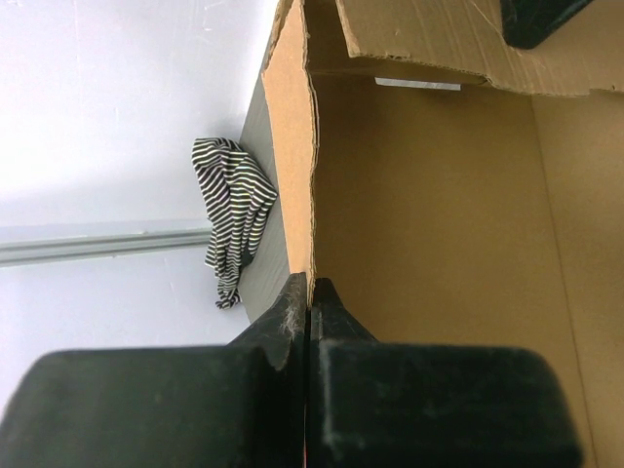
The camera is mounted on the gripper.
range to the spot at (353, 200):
19.1 cm
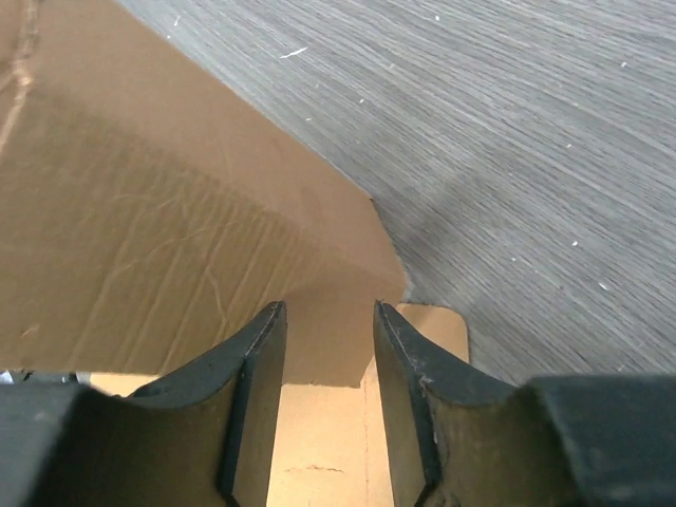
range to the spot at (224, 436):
6.7 cm
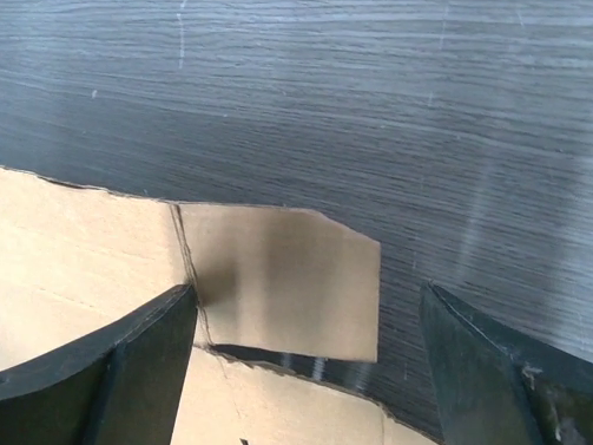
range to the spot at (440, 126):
19.4 cm
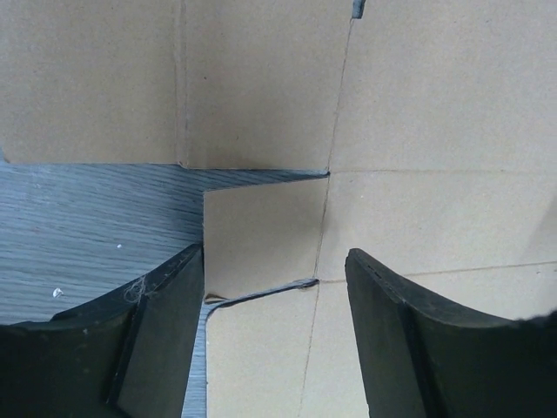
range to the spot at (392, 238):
17.8 cm
